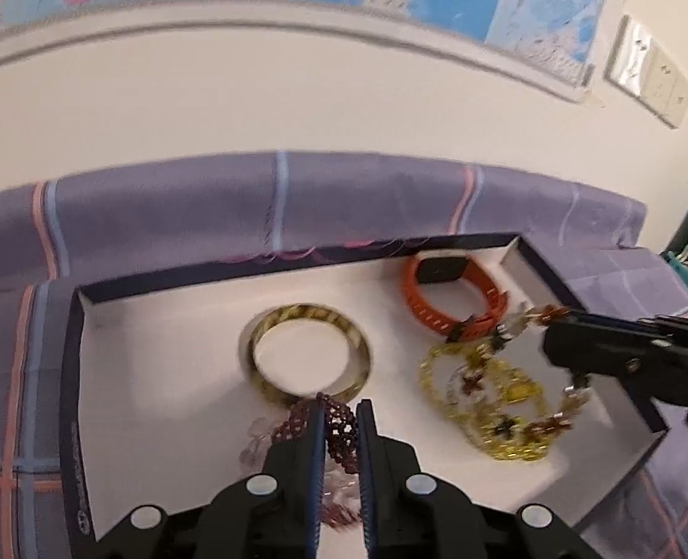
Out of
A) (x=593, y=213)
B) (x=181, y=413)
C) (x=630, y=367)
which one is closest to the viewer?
(x=630, y=367)

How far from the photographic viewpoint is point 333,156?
273mm

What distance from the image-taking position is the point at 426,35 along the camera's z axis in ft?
0.756

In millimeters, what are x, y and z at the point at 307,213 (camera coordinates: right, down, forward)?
(-27, -49, 276)

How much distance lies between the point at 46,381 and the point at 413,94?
30.6 cm

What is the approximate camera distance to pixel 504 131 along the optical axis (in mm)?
316

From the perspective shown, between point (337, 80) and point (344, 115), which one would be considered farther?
point (344, 115)

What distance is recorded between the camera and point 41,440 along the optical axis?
120mm

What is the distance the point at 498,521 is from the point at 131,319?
0.184 metres

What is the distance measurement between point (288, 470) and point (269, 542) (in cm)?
2.3

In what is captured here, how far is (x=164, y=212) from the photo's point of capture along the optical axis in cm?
23.2

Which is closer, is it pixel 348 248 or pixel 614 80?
pixel 348 248

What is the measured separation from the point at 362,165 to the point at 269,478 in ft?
0.799

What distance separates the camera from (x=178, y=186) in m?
0.230

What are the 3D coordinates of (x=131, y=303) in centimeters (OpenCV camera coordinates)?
(-10.9, 1.0, 17.2)

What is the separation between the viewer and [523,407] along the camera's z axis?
0.188 m

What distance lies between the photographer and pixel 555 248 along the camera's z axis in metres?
0.330

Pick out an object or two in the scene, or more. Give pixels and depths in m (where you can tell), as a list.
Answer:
- shallow white box (175,350): 0.171 m
- yellow-brown bangle (308,359)
- dark red beaded bracelet (335,429)
- yellow bead bracelet (494,404)
- orange watch (454,291): 0.248 m
